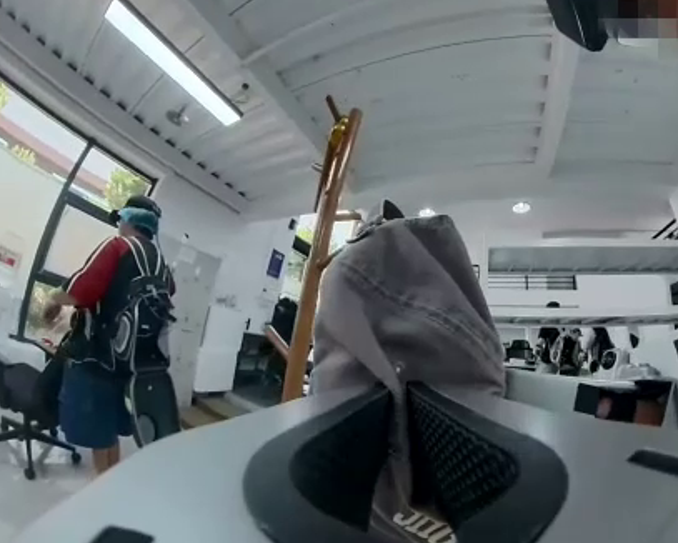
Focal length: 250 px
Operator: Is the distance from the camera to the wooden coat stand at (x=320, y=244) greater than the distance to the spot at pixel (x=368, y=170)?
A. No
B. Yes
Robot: A
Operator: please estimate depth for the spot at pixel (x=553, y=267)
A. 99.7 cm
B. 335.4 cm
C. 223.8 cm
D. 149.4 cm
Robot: D
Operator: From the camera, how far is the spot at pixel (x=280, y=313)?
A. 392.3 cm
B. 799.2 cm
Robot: A
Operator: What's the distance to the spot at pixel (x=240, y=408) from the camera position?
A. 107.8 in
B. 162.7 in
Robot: A
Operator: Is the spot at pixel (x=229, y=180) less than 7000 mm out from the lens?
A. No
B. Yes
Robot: B
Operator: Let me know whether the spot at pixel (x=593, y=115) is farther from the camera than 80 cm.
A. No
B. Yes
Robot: B
